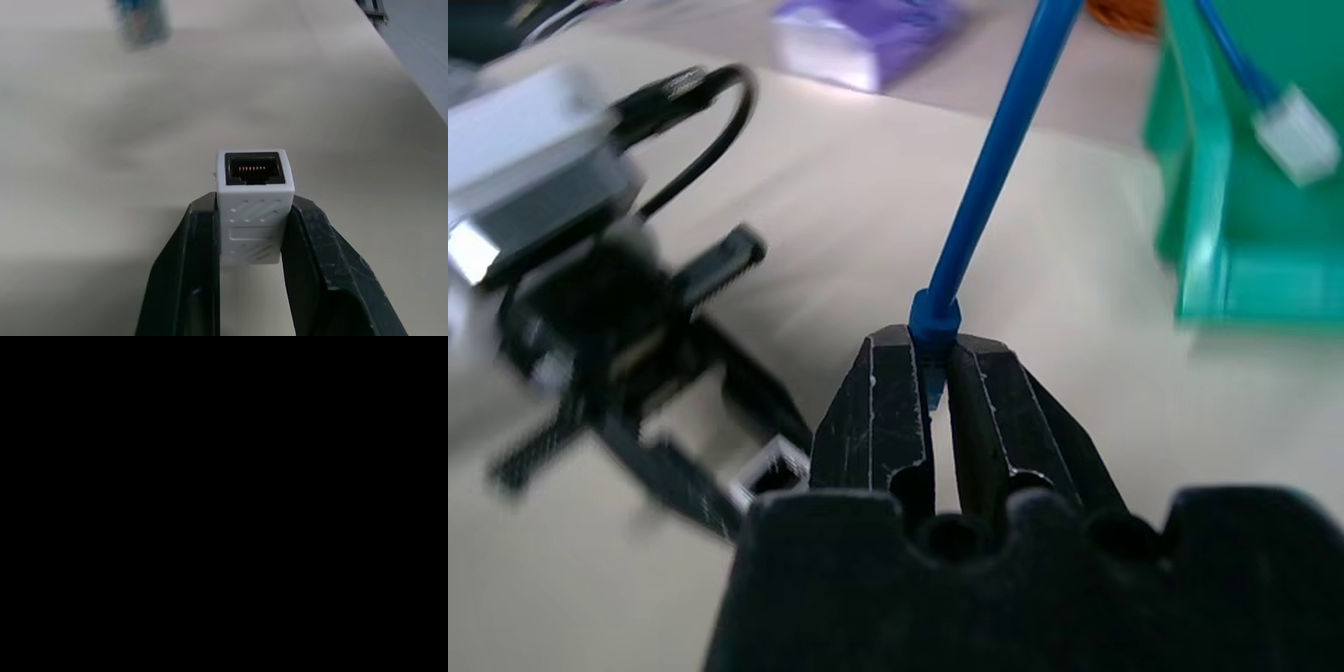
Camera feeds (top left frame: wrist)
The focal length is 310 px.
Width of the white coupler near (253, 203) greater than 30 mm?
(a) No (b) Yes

a

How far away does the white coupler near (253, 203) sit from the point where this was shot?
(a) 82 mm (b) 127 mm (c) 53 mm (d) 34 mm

a

